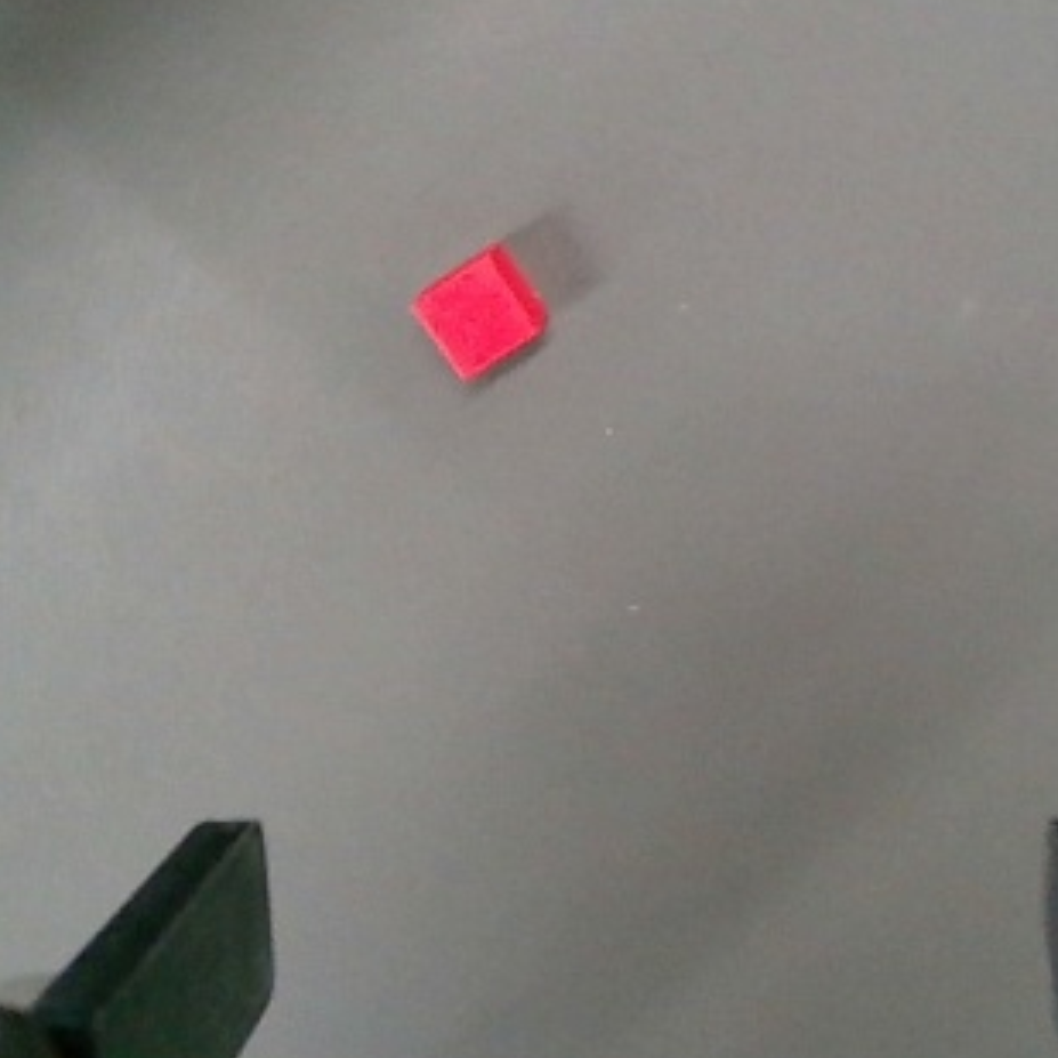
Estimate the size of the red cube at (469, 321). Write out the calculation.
Real size: about 4.3 cm
Opposite edges: (434, 345), (528, 282)
Size in the image = sqrt((528 - 434)^2 + (345 - 282)^2) = 113 px
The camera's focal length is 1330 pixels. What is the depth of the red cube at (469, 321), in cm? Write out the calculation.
Depth = focal length * real size / size in the image = 1330 * 4.3 / 113 = 50.6 cm
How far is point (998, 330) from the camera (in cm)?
54.9
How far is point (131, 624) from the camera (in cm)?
56.7
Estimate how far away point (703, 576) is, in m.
0.57
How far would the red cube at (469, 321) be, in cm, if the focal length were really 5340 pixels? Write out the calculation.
Depth = focal length * real size / size in the image = 5340 * 4.3 / 113 = 203.2 cm
